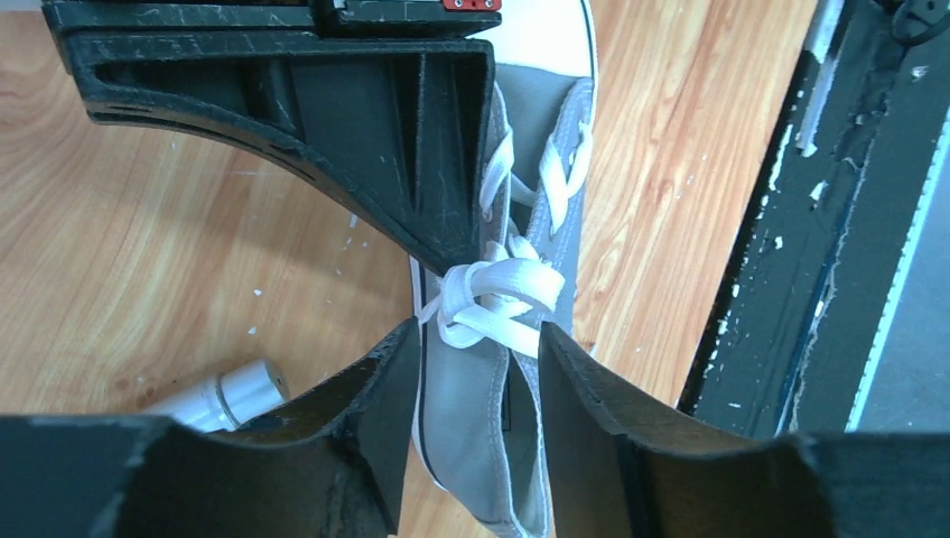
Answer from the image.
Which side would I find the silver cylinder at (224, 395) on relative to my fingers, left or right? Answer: The answer is left.
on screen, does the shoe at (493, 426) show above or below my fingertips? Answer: The shoe at (493, 426) appears below the fingertips in the photo.
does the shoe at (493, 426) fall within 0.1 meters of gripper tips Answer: Yes
